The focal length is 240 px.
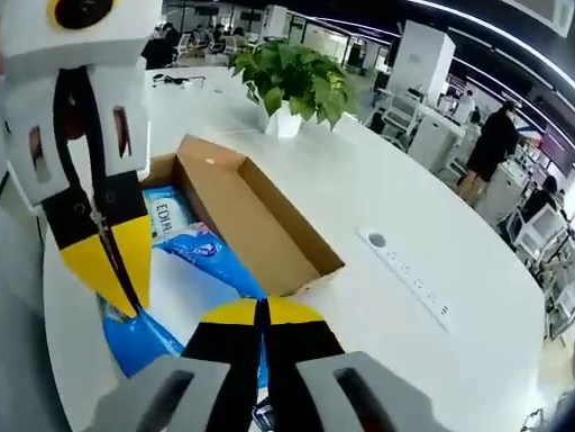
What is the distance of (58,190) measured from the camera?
0.064 metres

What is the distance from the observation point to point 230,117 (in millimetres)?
751

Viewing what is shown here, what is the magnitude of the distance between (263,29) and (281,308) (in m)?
7.197

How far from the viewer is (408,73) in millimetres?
4114

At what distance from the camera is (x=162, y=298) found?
0.112 meters

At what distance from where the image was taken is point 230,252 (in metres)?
0.143

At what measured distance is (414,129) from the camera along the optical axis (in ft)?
8.752

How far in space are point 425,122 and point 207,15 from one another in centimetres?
604.1

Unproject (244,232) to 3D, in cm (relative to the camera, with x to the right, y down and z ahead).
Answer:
(-5.9, 2.3, 31.9)

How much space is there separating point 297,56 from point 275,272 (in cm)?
51.9

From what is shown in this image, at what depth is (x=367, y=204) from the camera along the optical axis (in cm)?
55.4

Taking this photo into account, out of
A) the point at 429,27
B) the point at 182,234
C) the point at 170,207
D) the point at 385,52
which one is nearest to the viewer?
the point at 182,234

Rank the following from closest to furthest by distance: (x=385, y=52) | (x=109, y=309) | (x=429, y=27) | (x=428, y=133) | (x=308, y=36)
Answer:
(x=109, y=309) → (x=428, y=133) → (x=429, y=27) → (x=385, y=52) → (x=308, y=36)

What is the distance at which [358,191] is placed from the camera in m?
0.588

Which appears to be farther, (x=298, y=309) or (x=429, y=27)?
(x=429, y=27)

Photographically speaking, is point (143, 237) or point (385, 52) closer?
point (143, 237)

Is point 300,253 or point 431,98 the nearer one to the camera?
point 300,253

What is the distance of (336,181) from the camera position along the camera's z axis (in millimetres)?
596

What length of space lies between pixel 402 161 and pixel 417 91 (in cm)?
464.0

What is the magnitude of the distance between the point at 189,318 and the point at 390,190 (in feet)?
2.108

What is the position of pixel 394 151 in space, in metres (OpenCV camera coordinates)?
(0.460, -0.261, 0.903)

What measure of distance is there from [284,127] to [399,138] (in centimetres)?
293.6

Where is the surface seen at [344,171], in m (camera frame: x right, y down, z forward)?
(0.162, -0.123, 0.649)
